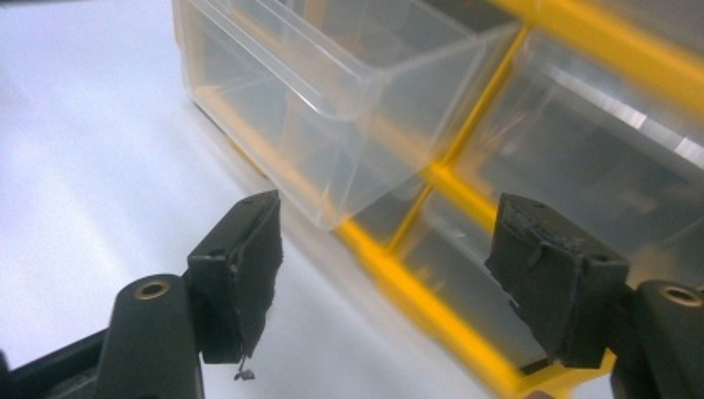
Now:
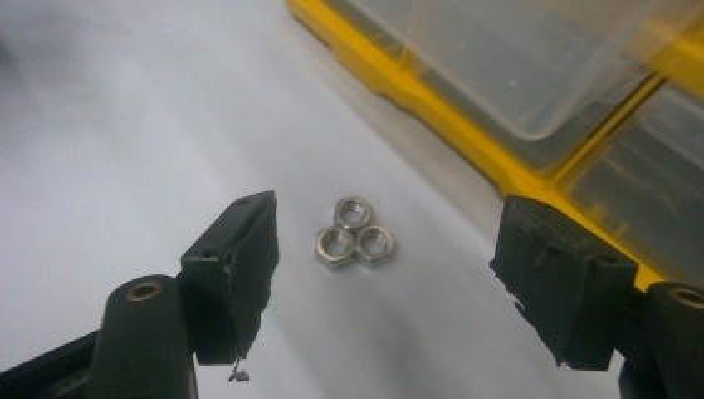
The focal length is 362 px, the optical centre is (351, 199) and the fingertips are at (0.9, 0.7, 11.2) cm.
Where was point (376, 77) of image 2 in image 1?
[261, 161]
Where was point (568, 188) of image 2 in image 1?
[401, 255]
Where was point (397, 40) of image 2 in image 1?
[276, 134]
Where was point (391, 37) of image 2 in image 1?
[272, 131]
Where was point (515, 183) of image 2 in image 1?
[364, 252]
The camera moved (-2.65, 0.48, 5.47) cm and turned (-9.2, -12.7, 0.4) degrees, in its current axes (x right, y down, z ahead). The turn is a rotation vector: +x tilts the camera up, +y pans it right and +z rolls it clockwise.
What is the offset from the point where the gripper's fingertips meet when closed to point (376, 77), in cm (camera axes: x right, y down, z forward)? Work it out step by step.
In image 1: (261, 161)
Lens distortion: small
With the camera's turn undone = (261, 161) rotated by (9.2, 12.7, -0.4) degrees = (341, 103)
Disparity in x = 341 - 376 = -35 px
Pixels from centre = 341 - 351 = -10 px
Depth = (focal length * move right - pixels from centre * move ahead) / disparity = (362 * (-2.65) - (-10) * 5.47) / (-35) = (-959.3 - (-54.7)) / (-35) = -904.6 / (-35) = 25.8 cm
Right of the camera = (x - centre x) * depth / focal length = (376 - 351) * 25.8 / 362 = 1.8 cm
Down from the camera = (y - centre y) * depth / focal length = (77 - 199) * 25.8 / 362 = -8.7 cm
From the fingertips = (right, down, depth) - fingertips = (1.8, -8.7, 25.8) - (0.9, 0.7, 11.2) = (0.9, -9.4, 14.6) cm
Between the fingers? no
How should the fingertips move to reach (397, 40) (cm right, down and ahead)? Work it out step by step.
In image 1: (276, 134)
Lens distortion: small
With the camera's turn undone = (276, 134) rotated by (9.2, 12.7, -0.4) degrees = (355, 74)
Disparity in x = 355 - 397 = -42 px
Pixels from centre = 355 - 351 = 4 px
Depth = (focal length * move right - pixels from centre * move ahead) / disparity = (362 * (-2.65) - 4 * 5.47) / (-42) = (-959.3 - 21.88) / (-42) = -981.18 / (-42) = 23.4 cm
Right of the camera = (x - centre x) * depth / focal length = (397 - 351) * 23.4 / 362 = 3.0 cm
Down from the camera = (y - centre y) * depth / focal length = (40 - 199) * 23.4 / 362 = -10.3 cm
From the fingertips = (right, down, depth) - fingertips = (3.0, -10.3, 23.4) - (0.9, 0.7, 11.2) = (2.1, -11.0, 12.2) cm
Between the fingers? no
